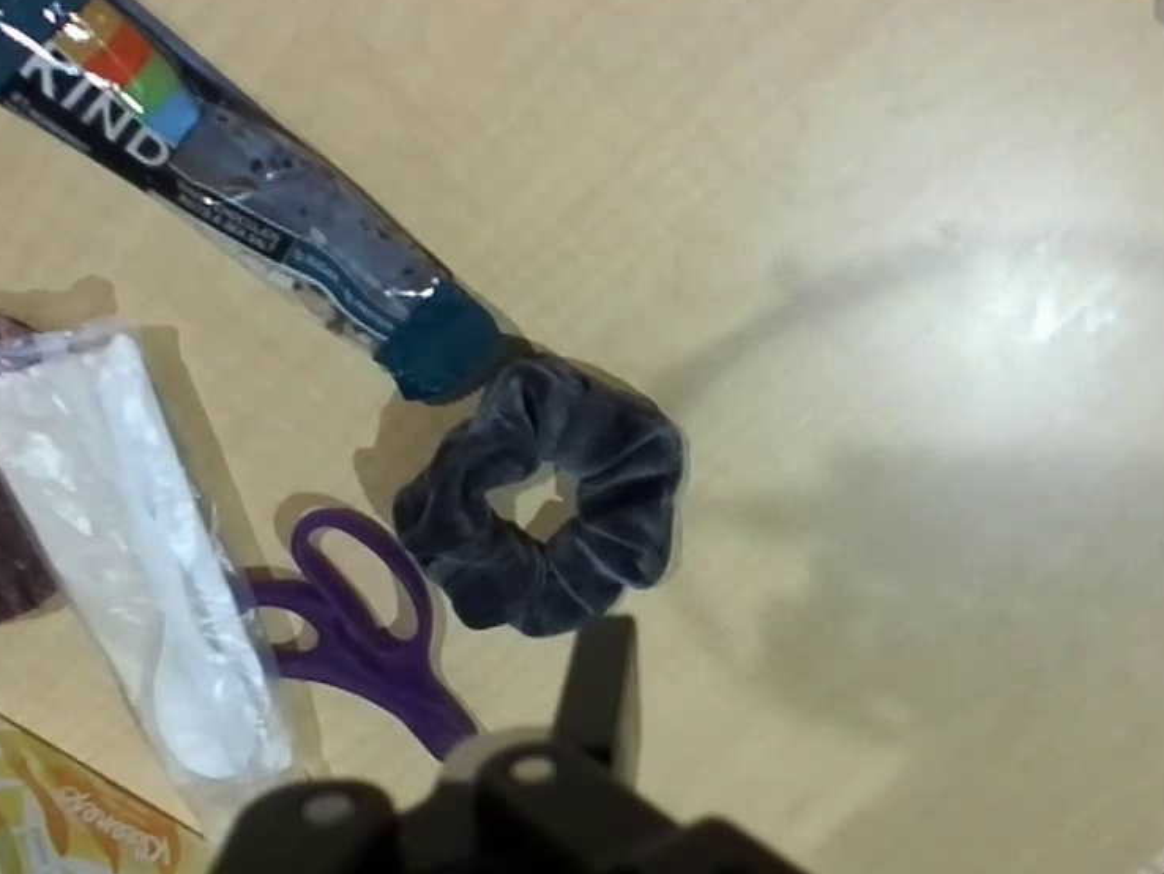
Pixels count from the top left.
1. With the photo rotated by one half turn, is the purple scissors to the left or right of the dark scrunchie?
right
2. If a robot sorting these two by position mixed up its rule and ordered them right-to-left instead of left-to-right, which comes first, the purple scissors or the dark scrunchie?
the dark scrunchie
